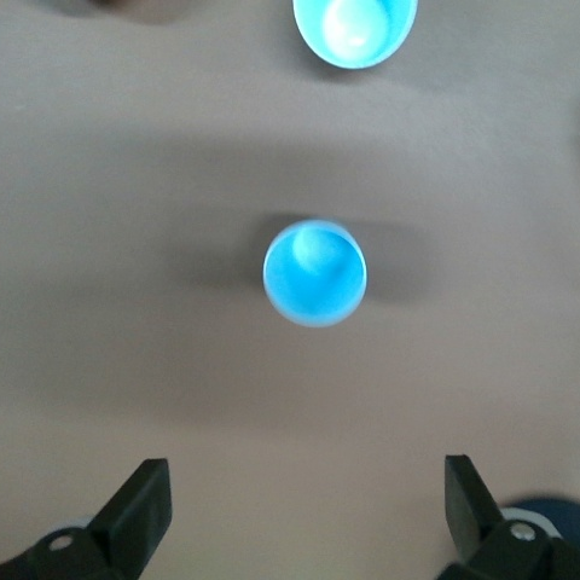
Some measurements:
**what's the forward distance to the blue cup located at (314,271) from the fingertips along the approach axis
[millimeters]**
264 mm

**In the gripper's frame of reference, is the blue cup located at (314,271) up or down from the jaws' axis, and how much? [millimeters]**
Up: 48 mm

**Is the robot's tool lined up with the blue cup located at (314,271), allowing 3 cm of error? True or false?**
False

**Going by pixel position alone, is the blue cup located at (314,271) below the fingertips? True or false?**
False

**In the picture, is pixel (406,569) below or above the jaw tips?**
Below

